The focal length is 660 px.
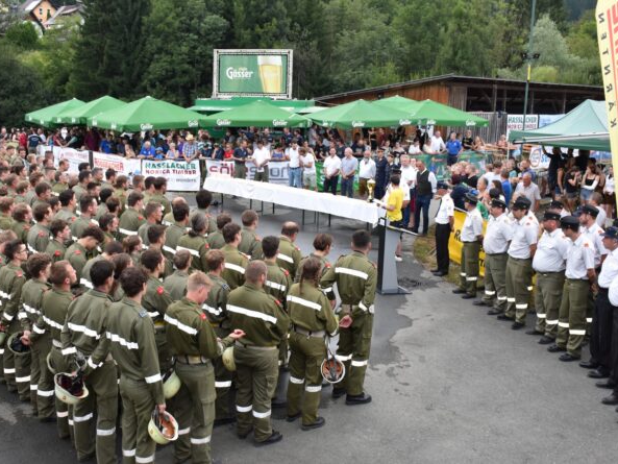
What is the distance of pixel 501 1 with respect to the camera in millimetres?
74380

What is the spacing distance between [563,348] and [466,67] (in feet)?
171

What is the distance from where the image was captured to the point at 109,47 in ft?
161

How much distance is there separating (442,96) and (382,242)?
2061 cm

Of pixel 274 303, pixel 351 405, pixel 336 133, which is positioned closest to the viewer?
pixel 274 303

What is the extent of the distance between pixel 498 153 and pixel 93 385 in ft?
67.2

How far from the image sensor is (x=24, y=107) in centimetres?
4944

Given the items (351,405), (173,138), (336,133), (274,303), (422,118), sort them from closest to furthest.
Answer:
1. (274,303)
2. (351,405)
3. (422,118)
4. (173,138)
5. (336,133)

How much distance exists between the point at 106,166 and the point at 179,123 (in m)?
3.08

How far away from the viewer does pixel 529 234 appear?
10021 millimetres

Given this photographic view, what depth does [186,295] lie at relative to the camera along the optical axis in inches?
237

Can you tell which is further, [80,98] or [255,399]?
[80,98]

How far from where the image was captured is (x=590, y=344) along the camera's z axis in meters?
8.92

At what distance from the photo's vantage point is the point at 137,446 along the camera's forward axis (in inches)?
228

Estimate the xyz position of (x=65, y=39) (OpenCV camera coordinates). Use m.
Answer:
(-24.22, -19.16, 64.30)

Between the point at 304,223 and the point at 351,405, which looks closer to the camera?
the point at 351,405

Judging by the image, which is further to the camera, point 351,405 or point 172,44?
point 172,44

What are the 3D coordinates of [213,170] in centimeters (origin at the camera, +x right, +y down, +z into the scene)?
(-293, -188, 2002)

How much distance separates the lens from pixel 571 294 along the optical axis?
9080mm

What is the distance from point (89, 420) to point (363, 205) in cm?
750

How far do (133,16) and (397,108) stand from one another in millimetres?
33857

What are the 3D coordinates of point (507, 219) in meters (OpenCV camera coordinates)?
(3.06, -0.19, 10.42)

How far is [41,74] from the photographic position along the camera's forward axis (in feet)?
176
